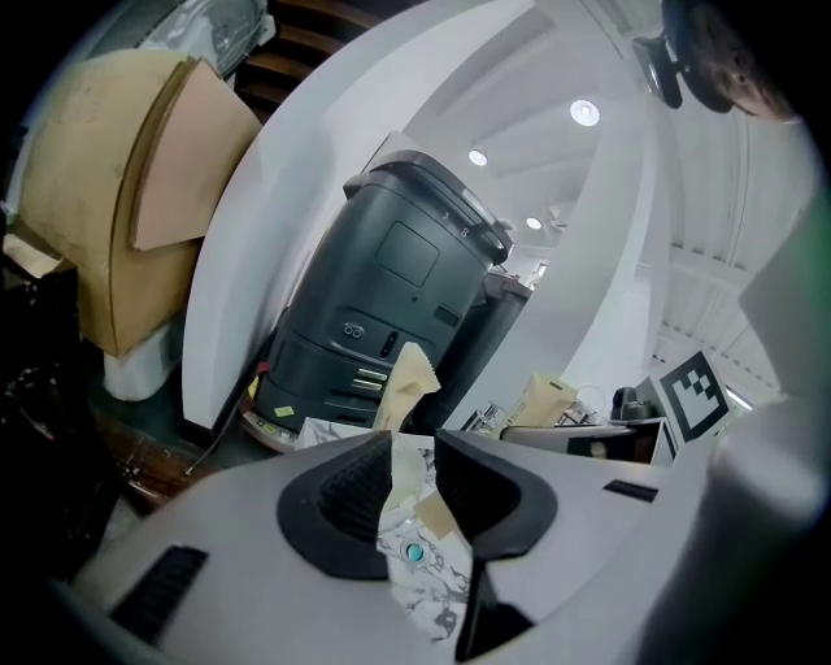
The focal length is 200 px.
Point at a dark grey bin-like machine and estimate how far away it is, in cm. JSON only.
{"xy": [399, 266], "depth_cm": 49.8}
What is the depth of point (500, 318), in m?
0.909
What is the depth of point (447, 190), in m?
0.422
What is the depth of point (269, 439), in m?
0.491
